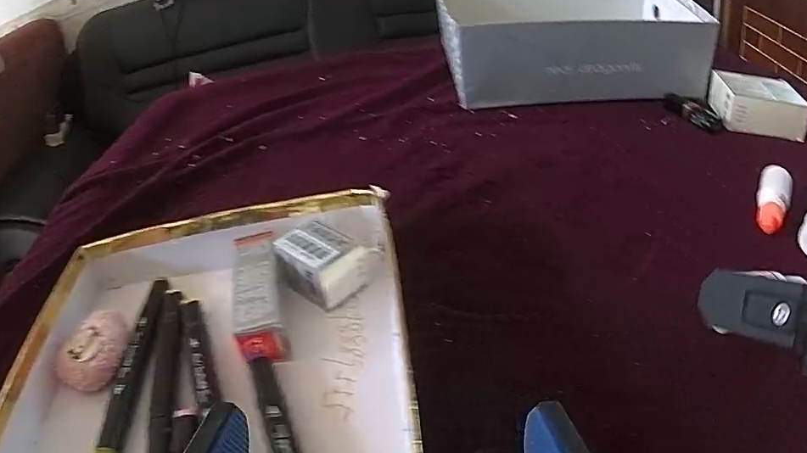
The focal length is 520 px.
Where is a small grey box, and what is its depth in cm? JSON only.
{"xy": [315, 263], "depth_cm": 29.4}
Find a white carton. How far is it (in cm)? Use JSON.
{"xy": [762, 105], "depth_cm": 39.6}
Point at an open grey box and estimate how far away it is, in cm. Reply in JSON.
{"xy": [575, 63], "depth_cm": 45.7}
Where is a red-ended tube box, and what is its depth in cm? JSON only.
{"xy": [256, 301], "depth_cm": 28.5}
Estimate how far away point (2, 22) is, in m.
1.40
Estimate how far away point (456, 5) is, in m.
0.56
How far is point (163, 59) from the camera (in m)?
1.37
